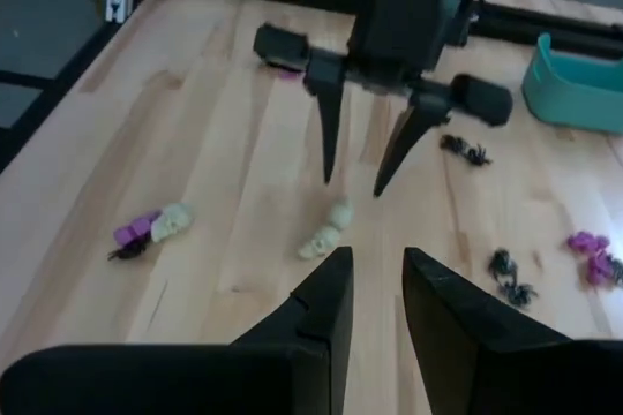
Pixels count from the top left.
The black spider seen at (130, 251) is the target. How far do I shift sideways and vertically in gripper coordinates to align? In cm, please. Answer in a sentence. The alignment correction needed for the black spider seen at (130, 251) in the end effector's frame is 16.8 centimetres left and 6.9 centimetres down.
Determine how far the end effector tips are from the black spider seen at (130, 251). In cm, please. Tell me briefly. About 23.0 centimetres from the black spider seen at (130, 251).
